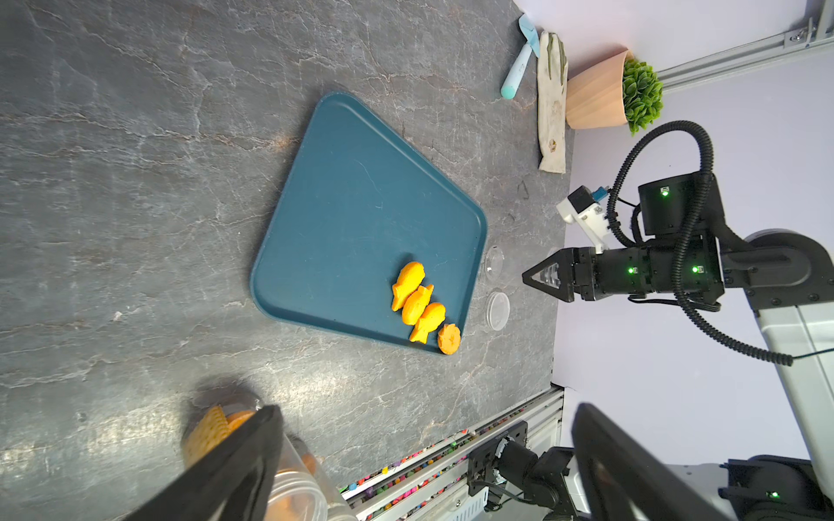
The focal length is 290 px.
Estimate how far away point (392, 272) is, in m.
0.36
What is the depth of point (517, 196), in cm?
55.5
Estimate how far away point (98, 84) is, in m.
0.19
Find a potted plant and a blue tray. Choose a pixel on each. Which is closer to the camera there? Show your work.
Potted plant: pixel (615, 94), depth ≈ 57.6 cm
Blue tray: pixel (372, 212), depth ≈ 33.2 cm
Depths: 33.2 < 57.6
Closer to the camera: blue tray
